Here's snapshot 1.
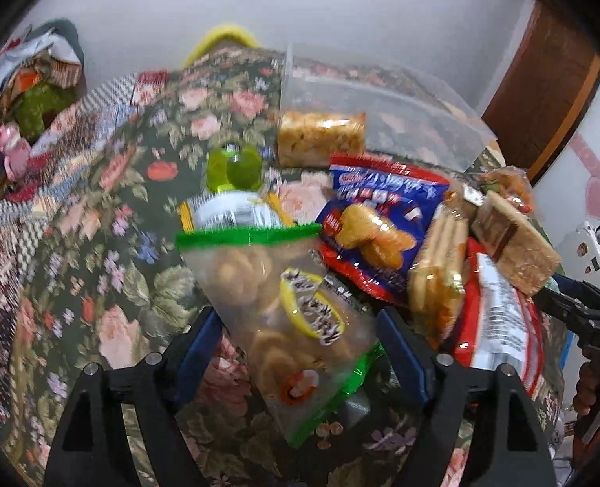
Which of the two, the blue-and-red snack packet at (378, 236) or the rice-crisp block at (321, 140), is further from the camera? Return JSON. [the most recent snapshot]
{"answer": "rice-crisp block"}
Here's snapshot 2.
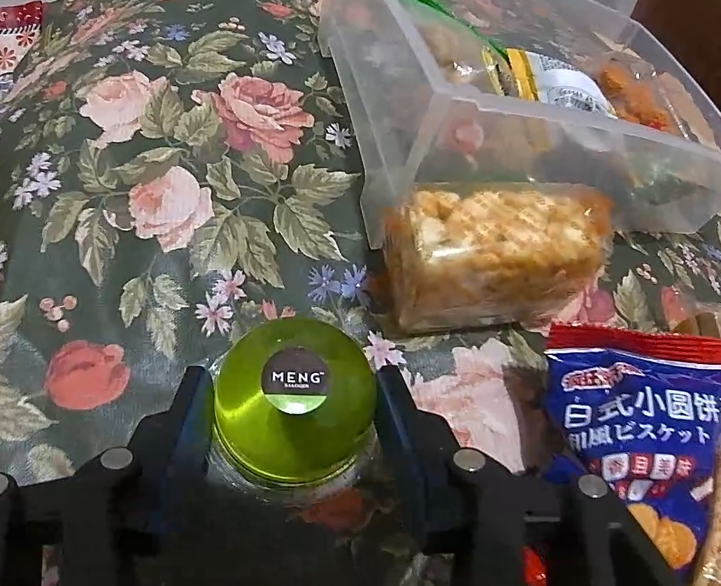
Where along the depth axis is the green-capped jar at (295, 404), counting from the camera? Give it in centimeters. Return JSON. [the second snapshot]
{"answer_cm": 9.2}
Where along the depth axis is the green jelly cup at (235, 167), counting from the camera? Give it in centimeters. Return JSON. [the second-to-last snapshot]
{"answer_cm": 17.8}
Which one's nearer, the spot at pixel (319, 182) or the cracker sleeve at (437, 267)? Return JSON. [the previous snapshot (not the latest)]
{"answer": "cracker sleeve at (437, 267)"}
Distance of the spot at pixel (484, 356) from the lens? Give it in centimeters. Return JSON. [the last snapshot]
{"answer_cm": 14.9}
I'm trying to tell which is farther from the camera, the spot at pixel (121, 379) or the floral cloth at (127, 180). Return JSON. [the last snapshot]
{"answer": "floral cloth at (127, 180)"}
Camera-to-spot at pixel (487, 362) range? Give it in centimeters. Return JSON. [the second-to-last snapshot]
{"answer_cm": 7.9}
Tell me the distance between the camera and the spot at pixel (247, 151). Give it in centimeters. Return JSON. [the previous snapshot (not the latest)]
{"answer_cm": 17.9}
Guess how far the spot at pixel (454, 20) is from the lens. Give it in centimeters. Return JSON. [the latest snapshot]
{"answer_cm": 16.9}
